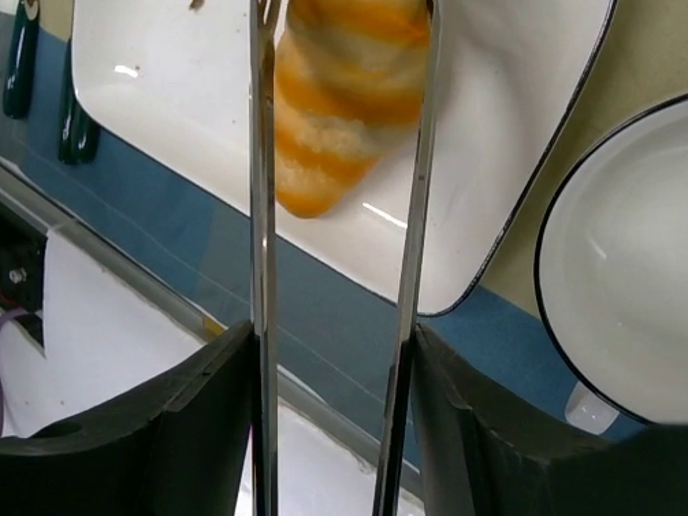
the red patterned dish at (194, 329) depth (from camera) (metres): No red patterned dish in this image.
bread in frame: Y.
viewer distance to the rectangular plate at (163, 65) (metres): 0.29
